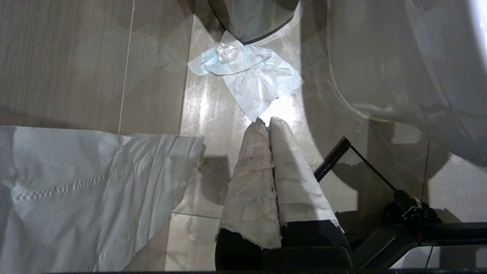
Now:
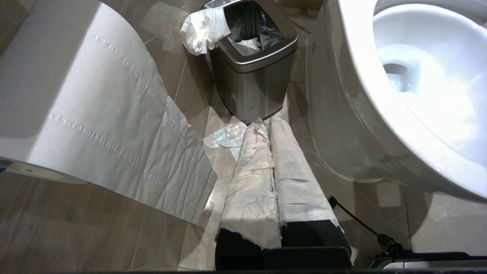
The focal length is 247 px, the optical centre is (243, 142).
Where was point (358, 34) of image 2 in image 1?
out of view
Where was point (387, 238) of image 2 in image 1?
[407, 199]
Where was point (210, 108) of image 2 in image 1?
[193, 17]
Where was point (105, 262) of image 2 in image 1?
out of view
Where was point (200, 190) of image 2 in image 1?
[178, 178]
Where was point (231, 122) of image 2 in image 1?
[223, 40]
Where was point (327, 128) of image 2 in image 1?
[354, 54]
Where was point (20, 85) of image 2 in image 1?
out of view
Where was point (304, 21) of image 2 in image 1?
out of view
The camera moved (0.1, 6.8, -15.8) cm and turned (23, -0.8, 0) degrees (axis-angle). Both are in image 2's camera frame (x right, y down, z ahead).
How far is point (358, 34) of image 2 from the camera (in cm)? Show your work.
In image 1: out of view, so can't triangulate
Estimated depth ≈ 39.7 cm
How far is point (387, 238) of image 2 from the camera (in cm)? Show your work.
In image 1: (407, 199)
Lens distortion: small
With the camera's turn undone = (407, 199) rotated by (-23, 0.8, 0) degrees = (447, 323)
Disparity in y = 323 - 238 = 85 px
Pixels from centre = 323 - 142 = 181 px
Depth = (focal length × move down - pixels from centre × move ahead) / disparity = (247 × 6.8 - 181 × (-15.8)) / 85 = (1679.6 - (-2859.8)) / 85 = 4539.4 / 85 = 53.4 cm
